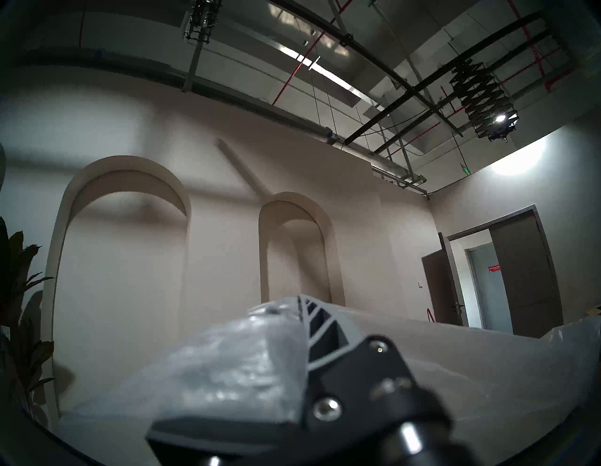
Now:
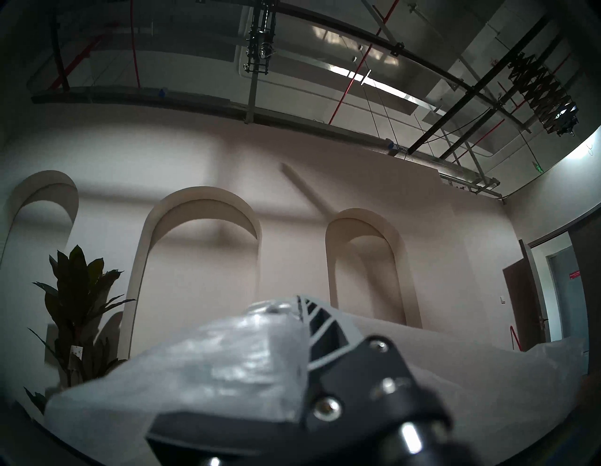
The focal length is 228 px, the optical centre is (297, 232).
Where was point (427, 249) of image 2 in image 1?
[354, 235]
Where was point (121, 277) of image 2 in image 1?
[40, 252]
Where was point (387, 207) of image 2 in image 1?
[321, 194]
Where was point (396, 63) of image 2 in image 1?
[346, 54]
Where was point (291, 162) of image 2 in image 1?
[228, 139]
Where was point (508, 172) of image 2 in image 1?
[435, 171]
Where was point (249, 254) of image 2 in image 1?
[177, 232]
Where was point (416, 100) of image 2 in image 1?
[360, 93]
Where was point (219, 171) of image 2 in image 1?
[149, 141]
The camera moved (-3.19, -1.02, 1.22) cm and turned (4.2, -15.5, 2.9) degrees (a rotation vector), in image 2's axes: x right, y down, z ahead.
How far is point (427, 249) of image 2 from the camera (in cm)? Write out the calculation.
Match in image 1: (354, 235)
Lens distortion: small
With the camera's turn undone = (354, 235) rotated by (-4.2, 15.5, -2.9) degrees = (427, 248)
Disparity in y = 248 - 249 = -1 px, too small to triangulate
Estimated depth ≈ 207.4 cm
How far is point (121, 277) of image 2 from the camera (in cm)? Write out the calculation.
Match in image 1: (40, 252)
Lens distortion: too large to triangulate
Estimated depth ≈ 125.2 cm
